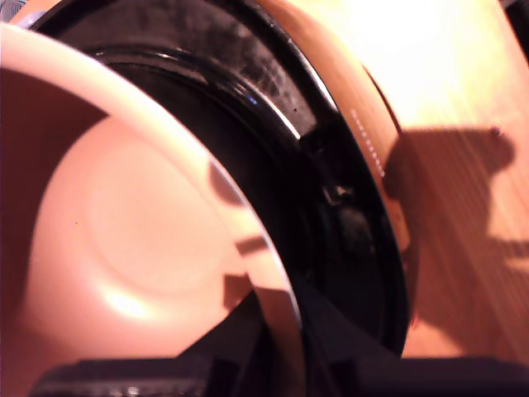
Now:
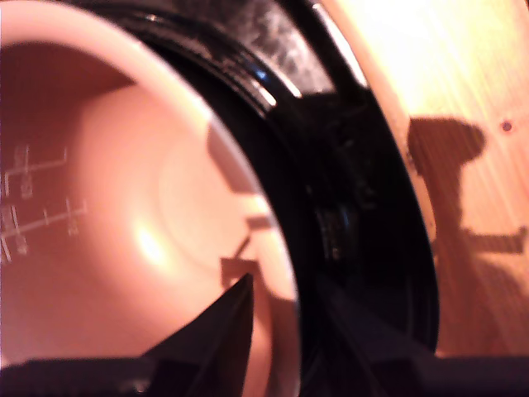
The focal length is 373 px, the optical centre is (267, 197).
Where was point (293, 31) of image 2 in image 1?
[274, 61]
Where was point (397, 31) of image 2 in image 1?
[388, 51]
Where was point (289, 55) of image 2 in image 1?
[271, 80]
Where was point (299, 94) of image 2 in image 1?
[283, 114]
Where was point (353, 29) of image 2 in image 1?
[347, 51]
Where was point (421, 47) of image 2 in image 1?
[410, 65]
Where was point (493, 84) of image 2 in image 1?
[479, 95]
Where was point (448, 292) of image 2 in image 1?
[450, 292]
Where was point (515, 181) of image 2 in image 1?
[506, 184]
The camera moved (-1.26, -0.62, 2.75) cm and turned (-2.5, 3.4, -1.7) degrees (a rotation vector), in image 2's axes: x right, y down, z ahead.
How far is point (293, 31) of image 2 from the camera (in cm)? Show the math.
In image 1: (274, 61)
Lens distortion: small
Without the rotation = (274, 61) rotated by (2.5, -3.4, 1.7) degrees = (256, 42)
Parallax in x = 256 - 293 = -37 px
Pixels from centre = 256 - 267 = -11 px
Depth = (focal length × move right - pixels from centre × move ahead) / parallax = (373 × (-1.26) - (-11) × 2.75) / (-37) = (-469.98 - (-30.25)) / (-37) = -439.73 / (-37) = 11.9 cm
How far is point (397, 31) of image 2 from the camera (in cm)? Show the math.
In image 1: (388, 51)
Lens distortion: small
Without the rotation = (388, 51) rotated by (2.5, -3.4, 1.7) degrees = (370, 38)
Parallax in x = 370 - 397 = -27 px
Pixels from centre = 370 - 267 = 103 px
Depth = (focal length × move right - pixels from centre × move ahead) / parallax = (373 × (-1.26) - 103 × 2.75) / (-27) = (-469.98 - 283.25) / (-27) = -753.23 / (-27) = 27.9 cm
